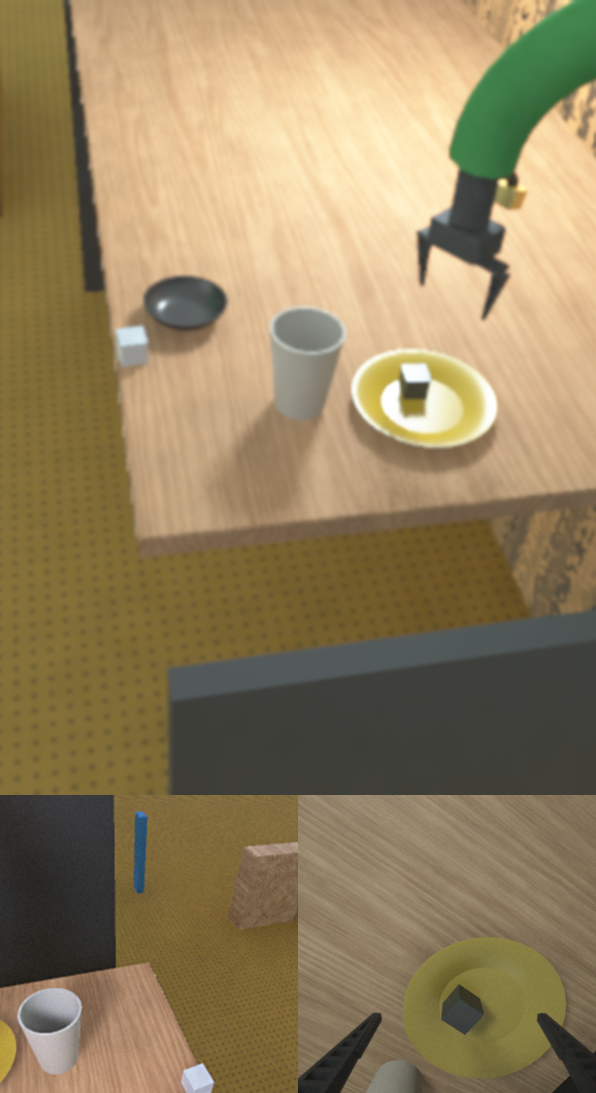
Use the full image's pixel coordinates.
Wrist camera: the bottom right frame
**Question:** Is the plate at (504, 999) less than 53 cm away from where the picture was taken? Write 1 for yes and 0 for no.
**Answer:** 1

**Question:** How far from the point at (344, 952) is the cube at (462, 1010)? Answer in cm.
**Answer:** 13 cm

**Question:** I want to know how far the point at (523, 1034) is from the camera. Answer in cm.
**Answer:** 23 cm

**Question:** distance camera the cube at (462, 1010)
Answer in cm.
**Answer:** 19 cm

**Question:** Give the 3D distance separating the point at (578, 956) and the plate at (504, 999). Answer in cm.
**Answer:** 9 cm

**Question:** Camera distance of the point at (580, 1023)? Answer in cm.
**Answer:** 23 cm

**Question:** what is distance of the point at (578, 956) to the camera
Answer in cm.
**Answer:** 21 cm

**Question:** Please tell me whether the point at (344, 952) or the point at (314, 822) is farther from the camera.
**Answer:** the point at (344, 952)

